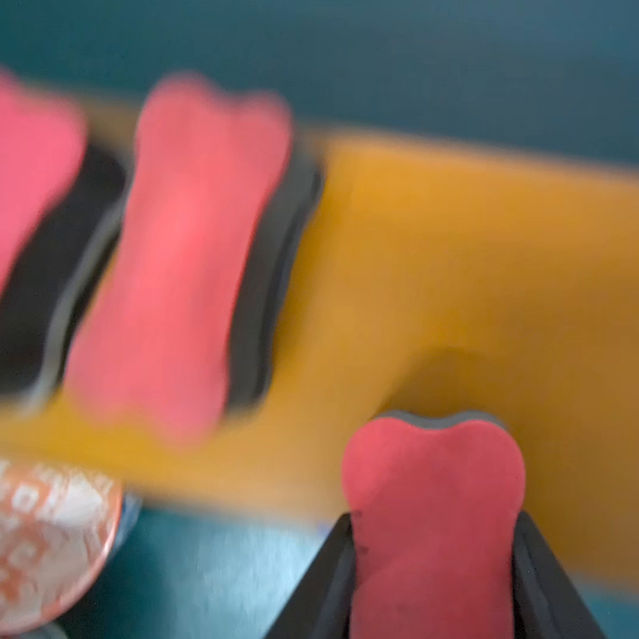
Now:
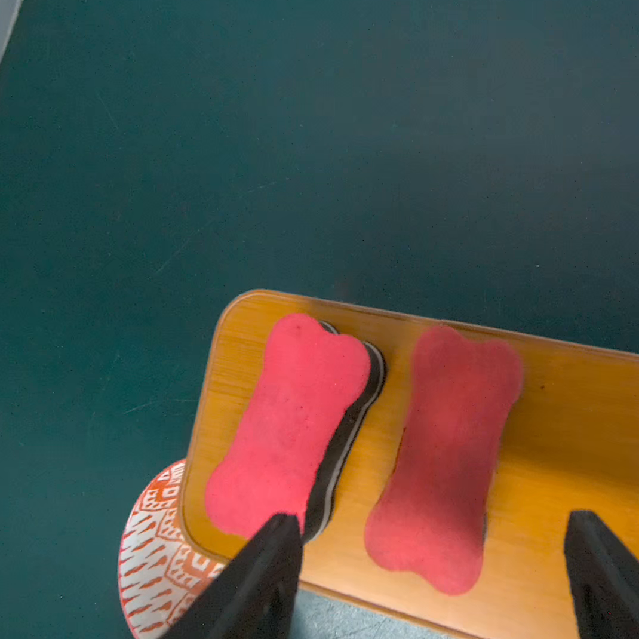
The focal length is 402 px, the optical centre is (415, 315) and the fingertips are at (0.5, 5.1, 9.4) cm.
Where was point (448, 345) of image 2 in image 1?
[189, 105]
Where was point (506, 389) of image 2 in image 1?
[267, 159]
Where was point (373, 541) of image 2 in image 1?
[80, 372]
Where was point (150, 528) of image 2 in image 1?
out of view
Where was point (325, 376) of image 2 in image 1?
[17, 162]
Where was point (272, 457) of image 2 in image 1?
out of view
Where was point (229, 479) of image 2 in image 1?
out of view
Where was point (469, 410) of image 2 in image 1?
[216, 189]
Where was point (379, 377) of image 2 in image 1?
[122, 179]
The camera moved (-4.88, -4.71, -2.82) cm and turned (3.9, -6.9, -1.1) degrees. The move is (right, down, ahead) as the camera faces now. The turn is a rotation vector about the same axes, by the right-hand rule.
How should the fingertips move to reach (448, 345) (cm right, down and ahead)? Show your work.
In image 1: (189, 105)
Lens distortion: small
With the camera's turn undone = (189, 105) rotated by (-3.9, 6.9, 1.1) degrees = (258, 146)
Parallax in y = 146 - 345 = -199 px
Pixels from centre = 146 - 315 = -169 px
Depth = (focal length × move down - pixels from centre × move ahead) / parallax = (402 × (-4.71) - (-169) × (-2.82)) / (-199) = (-1893.42 - 476.58) / (-199) = -2370 / (-199) = 11.9 cm
Right of the camera = (x - centre x) × depth / focal length = (448 - 415) × 11.9 / 402 = 1.0 cm
Down from the camera = (y - centre y) × depth / focal length = (345 - 315) × 11.9 / 402 = 0.9 cm
Offset = (right, down, depth) - fingertips = (1.0, 0.9, 11.9) - (0.5, 5.1, 9.4) = (0.5, -4.2, 2.5) cm
Between the fingers? no
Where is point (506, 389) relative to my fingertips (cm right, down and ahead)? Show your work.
In image 1: (267, 159)
Lens distortion: small
With the camera's turn undone = (267, 159) rotated by (-3.9, 6.9, 1.1) degrees = (325, 192)
Parallax in y = 192 - 389 = -197 px
Pixels from centre = 192 - 315 = -123 px
Depth = (focal length × move down - pixels from centre × move ahead) / parallax = (402 × (-4.71) - (-123) × (-2.82)) / (-197) = (-1893.42 - 346.86) / (-197) = -2240.28 / (-197) = 11.4 cm
Right of the camera = (x - centre x) × depth / focal length = (506 - 415) × 11.4 / 402 = 2.6 cm
Down from the camera = (y - centre y) × depth / focal length = (389 - 315) × 11.4 / 402 = 2.1 cm
Offset = (right, down, depth) - fingertips = (2.6, 2.1, 11.4) - (0.5, 5.1, 9.4) = (2.1, -3.0, 2.0) cm
Between the fingers? no
